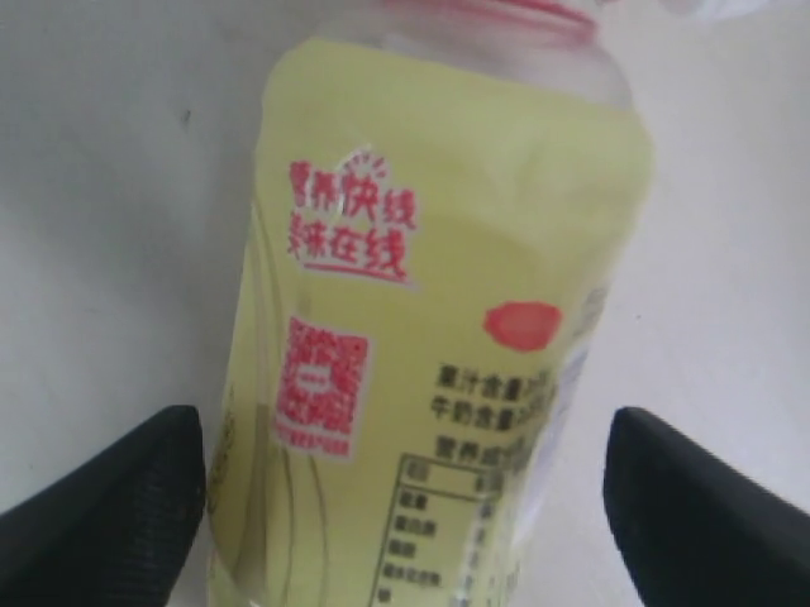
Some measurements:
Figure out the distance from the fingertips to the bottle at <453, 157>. 6.5 centimetres.
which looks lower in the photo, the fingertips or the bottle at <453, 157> The fingertips.
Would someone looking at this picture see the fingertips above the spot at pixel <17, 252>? No.
